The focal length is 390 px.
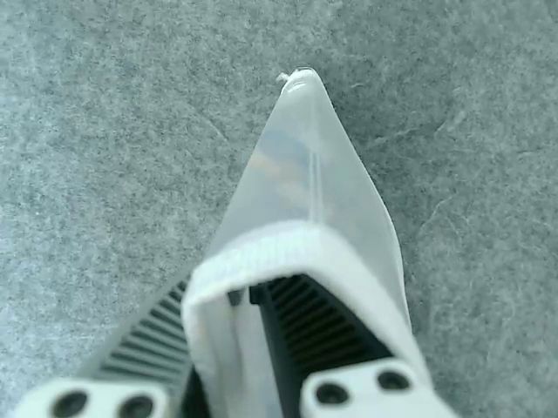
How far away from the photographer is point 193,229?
26.0 cm

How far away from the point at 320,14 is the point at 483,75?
11.6 centimetres

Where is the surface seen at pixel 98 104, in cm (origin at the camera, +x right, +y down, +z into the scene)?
(-11.4, -6.8, 24.8)

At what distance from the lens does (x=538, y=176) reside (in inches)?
10.76

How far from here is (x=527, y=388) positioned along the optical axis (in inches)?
11.73

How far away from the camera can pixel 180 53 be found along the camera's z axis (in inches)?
9.82

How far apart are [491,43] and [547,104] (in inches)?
2.29

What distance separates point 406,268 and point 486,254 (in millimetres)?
57

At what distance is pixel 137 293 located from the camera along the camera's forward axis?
26.1cm

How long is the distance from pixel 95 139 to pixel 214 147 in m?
0.074

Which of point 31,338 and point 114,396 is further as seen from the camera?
point 31,338

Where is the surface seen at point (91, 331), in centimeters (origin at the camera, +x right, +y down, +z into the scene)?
(-12.4, 7.9, 26.2)

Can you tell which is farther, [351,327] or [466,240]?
[466,240]

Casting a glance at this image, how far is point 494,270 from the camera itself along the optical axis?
0.279 m

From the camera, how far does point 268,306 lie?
0.099 metres

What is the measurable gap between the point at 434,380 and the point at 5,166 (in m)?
0.327

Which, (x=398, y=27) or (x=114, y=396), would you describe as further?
(x=398, y=27)

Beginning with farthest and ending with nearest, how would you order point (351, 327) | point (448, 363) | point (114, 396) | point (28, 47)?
1. point (448, 363)
2. point (28, 47)
3. point (351, 327)
4. point (114, 396)

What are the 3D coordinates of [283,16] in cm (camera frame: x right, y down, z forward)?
(0.3, -12.5, 25.2)

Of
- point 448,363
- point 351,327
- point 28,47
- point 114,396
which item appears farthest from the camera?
point 448,363

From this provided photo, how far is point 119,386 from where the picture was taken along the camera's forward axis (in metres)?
0.070

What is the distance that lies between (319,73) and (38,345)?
25.7 centimetres

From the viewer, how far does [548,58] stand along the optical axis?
0.866 feet
